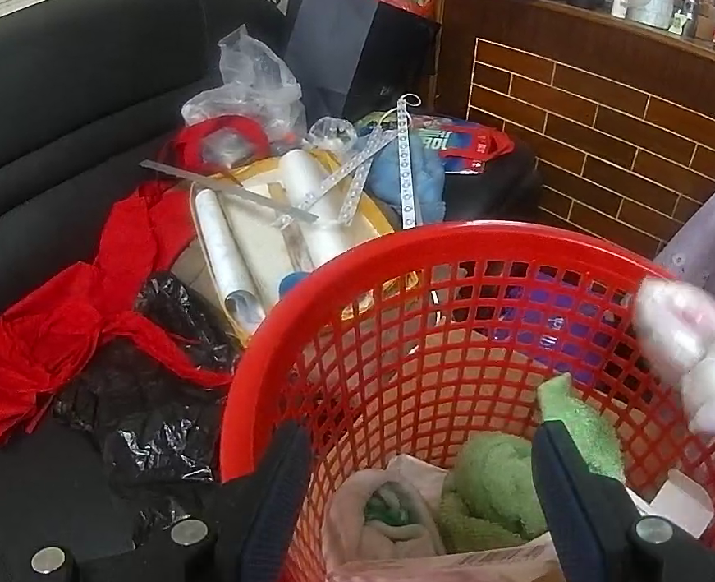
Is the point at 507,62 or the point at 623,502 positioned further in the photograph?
the point at 507,62

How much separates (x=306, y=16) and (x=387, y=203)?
0.425 metres

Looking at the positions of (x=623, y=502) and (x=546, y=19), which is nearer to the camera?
(x=623, y=502)

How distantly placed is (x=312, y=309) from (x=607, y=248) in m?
0.133

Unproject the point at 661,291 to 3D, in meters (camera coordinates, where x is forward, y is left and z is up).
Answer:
(0.150, -0.103, 0.000)

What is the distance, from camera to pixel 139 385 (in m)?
0.576

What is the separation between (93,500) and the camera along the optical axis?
468 mm

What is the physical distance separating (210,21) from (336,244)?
0.584 metres

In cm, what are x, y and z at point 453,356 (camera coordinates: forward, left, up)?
(24.3, -4.7, -3.2)

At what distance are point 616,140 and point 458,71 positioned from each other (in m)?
0.388

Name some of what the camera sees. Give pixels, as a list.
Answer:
- red mesh basket (410, 287)

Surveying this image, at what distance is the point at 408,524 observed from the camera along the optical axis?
0.674 feet

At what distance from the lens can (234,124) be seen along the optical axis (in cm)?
78.3

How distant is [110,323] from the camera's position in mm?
667

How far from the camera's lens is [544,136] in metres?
0.933

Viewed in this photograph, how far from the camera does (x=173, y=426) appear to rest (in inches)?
20.49

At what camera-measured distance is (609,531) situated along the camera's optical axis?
0.072m

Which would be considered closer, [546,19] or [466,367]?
[466,367]
